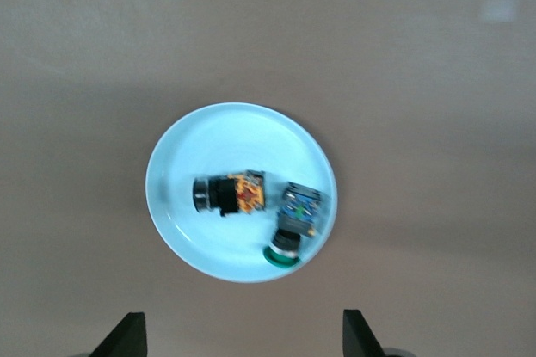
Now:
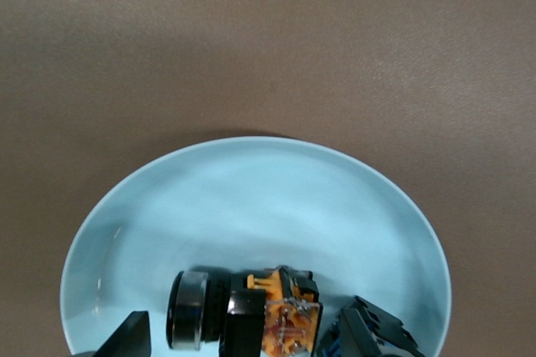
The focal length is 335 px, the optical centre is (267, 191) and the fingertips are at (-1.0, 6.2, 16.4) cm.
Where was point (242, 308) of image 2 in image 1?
[224, 186]
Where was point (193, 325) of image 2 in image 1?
[204, 199]
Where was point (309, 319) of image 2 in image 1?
[258, 188]
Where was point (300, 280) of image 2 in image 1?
[255, 172]
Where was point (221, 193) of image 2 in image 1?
[210, 136]
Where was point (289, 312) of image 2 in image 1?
[248, 185]
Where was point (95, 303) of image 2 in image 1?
[163, 205]
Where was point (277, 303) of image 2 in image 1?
[241, 181]
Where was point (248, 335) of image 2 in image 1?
[229, 199]
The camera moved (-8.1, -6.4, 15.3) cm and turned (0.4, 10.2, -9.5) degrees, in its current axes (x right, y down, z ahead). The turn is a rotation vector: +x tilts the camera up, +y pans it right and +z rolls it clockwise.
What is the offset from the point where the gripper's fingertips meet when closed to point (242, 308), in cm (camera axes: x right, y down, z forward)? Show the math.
Match in image 1: (224, 186)
Lens distortion: small
With the camera's turn undone = (224, 186) rotated by (-0.4, -10.2, 9.5) degrees = (163, 176)
Disparity in y = 176 − 308 = -132 px
Pixels from centre = 176 − 191 = -15 px
Depth = (focal length × move down − pixels from centre × move ahead) ÷ disparity = (335 × (-6.4) − (-15) × 15.3) ÷ (-132) = (-2144 − (-229.5)) ÷ (-132) = -1914.5 ÷ (-132) = 14.5 cm
Right of the camera = (x − centre x) × depth ÷ focal length = (242 − 267) × 14.5 ÷ 335 = -1.1 cm
Down from the camera = (y − centre y) × depth ÷ focal length = (308 − 191) × 14.5 ÷ 335 = 5.1 cm
Offset = (right, down, depth) − fingertips = (-1.1, 5.1, 14.5) − (-1.0, 6.2, 16.4) = (-0.1, -1.1, -1.9) cm
Would the fingertips close on that exact spot? maybe
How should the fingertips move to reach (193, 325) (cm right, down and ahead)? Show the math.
Match in image 1: (204, 199)
Lens distortion: small
With the camera's turn undone = (204, 199) rotated by (-0.4, -10.2, 9.5) degrees = (139, 186)
Disparity in y = 186 − 325 = -139 px
Pixels from centre = 186 − 191 = -5 px
Depth = (focal length × move down − pixels from centre × move ahead) ÷ disparity = (335 × (-6.4) − (-5) × 15.3) ÷ (-139) = (-2144 − (-76.5)) ÷ (-139) = -2067.5 ÷ (-139) = 14.9 cm
Right of the camera = (x − centre x) × depth ÷ focal length = (193 − 267) × 14.9 ÷ 335 = -3.3 cm
Down from the camera = (y − centre y) × depth ÷ focal length = (325 − 191) × 14.9 ÷ 335 = 6.0 cm
Offset = (right, down, depth) − fingertips = (-3.3, 6.0, 14.9) − (-1.0, 6.2, 16.4) = (-2.3, -0.2, -1.5) cm
Would the fingertips close on that exact spot? maybe
